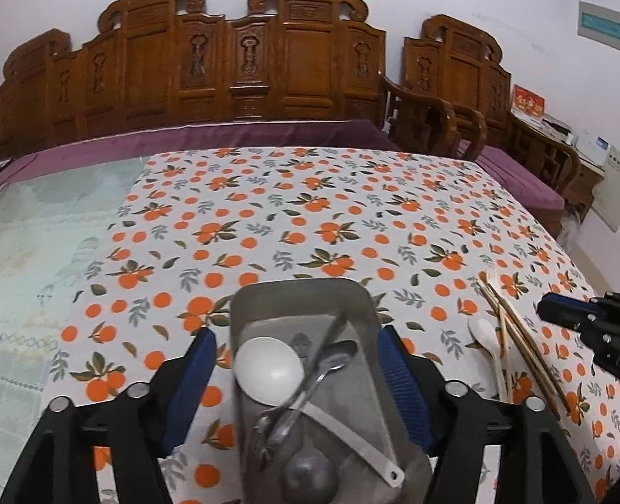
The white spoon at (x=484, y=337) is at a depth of 10.8 in.
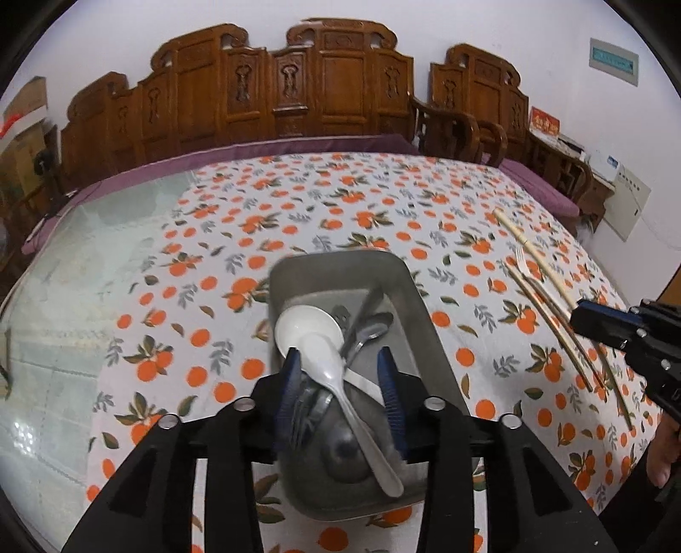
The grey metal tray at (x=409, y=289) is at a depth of 8.9 in.
